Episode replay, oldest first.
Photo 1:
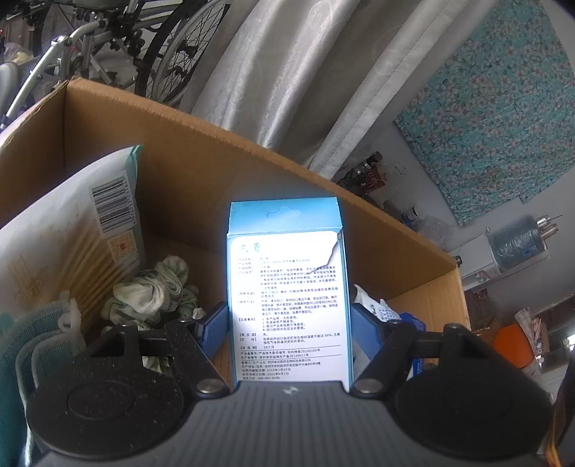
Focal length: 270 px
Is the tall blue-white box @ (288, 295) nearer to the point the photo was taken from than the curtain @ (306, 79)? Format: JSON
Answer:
{"estimate": true}
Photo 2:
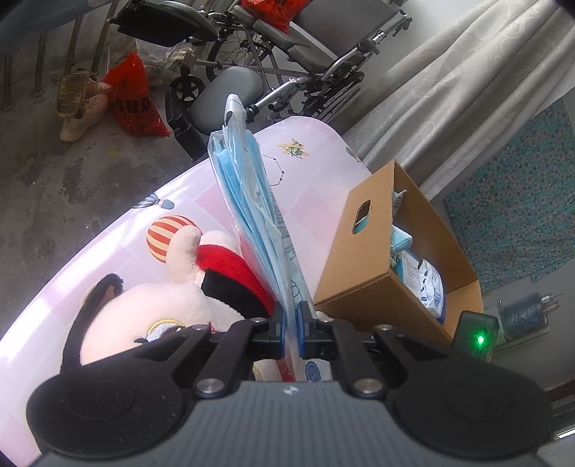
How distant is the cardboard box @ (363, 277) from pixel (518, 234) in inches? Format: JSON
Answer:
{"estimate_in": 71.0}
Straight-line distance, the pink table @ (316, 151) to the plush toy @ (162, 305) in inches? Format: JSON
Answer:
{"estimate_in": 17.7}
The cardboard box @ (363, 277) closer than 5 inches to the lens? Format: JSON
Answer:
{"estimate": false}
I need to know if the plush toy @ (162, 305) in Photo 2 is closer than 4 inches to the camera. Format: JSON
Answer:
{"estimate": false}
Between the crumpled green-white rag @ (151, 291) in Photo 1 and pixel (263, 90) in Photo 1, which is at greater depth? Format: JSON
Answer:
{"estimate": "pixel (263, 90) in Photo 1"}
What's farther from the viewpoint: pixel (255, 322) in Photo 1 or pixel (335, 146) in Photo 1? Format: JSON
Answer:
{"estimate": "pixel (335, 146) in Photo 1"}
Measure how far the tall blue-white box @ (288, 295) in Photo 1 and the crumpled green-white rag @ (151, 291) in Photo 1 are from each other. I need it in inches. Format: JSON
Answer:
{"estimate_in": 3.1}
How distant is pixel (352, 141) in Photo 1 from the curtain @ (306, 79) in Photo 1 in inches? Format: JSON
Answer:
{"estimate_in": 7.4}
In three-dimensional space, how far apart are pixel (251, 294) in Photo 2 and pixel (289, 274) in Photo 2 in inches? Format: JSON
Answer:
{"estimate_in": 2.5}
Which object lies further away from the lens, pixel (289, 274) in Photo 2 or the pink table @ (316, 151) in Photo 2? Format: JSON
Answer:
{"estimate": "pink table @ (316, 151) in Photo 2"}
